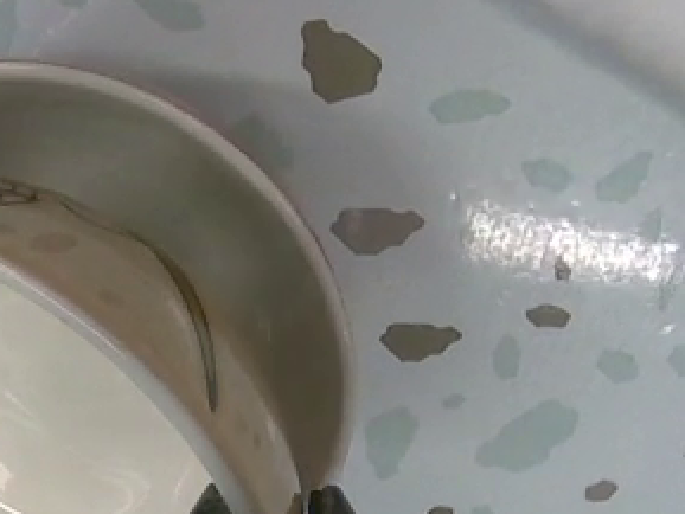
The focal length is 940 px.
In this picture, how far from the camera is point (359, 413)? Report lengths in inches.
Roughly 9.5 in.
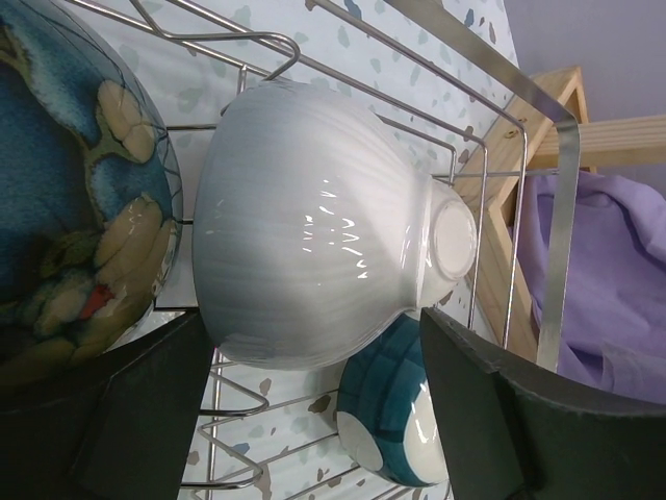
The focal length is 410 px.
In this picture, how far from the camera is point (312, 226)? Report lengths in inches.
Roughly 4.7 in.
